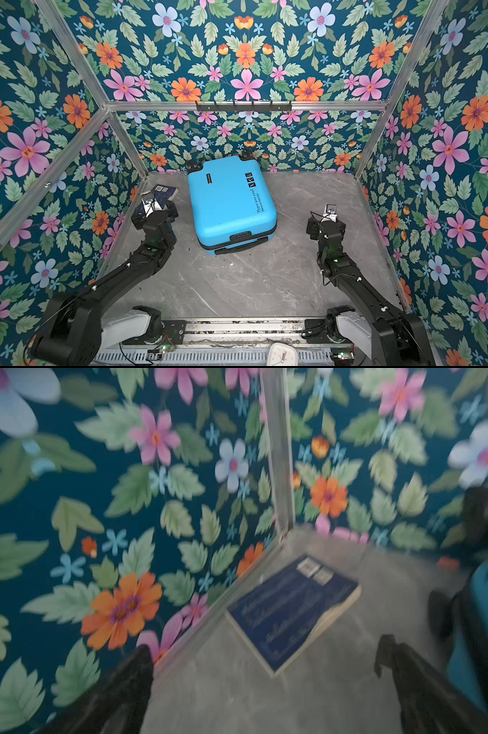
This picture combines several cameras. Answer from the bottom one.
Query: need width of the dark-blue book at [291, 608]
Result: Edge to edge, the dark-blue book at [291, 608] spans 20 centimetres.
